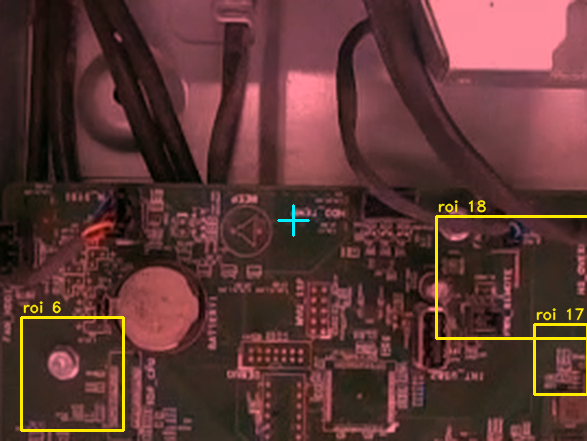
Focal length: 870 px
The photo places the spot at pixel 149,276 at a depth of 206 mm.
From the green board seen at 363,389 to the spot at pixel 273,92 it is 80 mm.
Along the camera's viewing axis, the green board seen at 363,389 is 207 mm out.
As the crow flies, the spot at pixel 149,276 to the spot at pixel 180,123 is 43 mm.
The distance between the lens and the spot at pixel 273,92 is 228 mm.
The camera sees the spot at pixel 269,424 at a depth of 208 mm.
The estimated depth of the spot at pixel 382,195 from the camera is 198 mm.
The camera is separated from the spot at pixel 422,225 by 209 mm.
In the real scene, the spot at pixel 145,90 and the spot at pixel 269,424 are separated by 90 mm, point to point.
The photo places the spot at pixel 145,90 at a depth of 224 mm.
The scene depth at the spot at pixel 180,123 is 226 mm.
